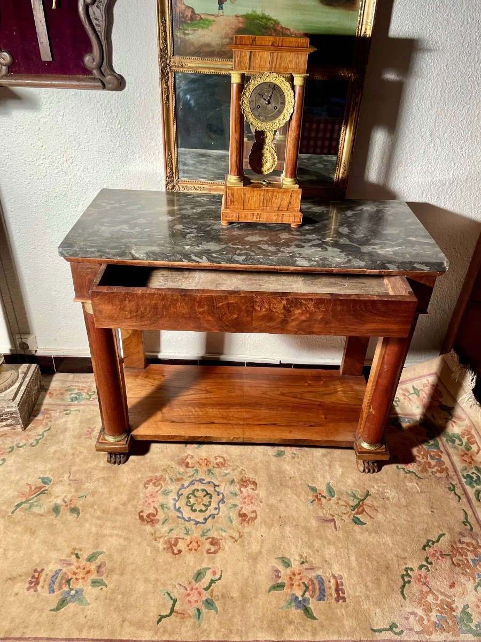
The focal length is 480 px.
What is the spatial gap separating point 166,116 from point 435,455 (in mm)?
1582

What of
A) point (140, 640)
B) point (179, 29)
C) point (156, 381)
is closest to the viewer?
point (140, 640)

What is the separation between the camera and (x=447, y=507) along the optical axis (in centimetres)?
165

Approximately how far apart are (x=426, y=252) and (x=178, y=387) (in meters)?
1.08

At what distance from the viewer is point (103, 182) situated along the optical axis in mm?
1804

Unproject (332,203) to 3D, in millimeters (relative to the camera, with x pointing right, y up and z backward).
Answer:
(332, 424, -1742)

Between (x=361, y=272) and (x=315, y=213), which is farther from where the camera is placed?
(x=315, y=213)

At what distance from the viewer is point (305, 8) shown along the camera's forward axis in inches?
59.2

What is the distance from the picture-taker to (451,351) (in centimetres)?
208

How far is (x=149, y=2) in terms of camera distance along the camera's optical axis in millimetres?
1503

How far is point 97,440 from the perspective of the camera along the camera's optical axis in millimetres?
1785

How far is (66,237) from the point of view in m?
1.42

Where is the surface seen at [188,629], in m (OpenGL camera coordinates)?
(-0.14, -0.83, -1.30)

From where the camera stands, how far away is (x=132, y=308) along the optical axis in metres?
1.31

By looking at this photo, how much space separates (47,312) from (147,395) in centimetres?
59

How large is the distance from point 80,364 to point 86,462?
563 mm

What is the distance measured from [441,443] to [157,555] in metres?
1.15

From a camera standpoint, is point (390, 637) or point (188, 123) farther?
point (188, 123)

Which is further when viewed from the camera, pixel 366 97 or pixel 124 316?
pixel 366 97

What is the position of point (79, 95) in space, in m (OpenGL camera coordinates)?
(-0.55, 0.76, -1.63)

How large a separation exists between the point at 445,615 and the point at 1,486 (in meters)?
1.46

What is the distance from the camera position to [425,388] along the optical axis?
6.81 feet

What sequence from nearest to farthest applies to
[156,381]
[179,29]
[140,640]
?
[140,640], [179,29], [156,381]
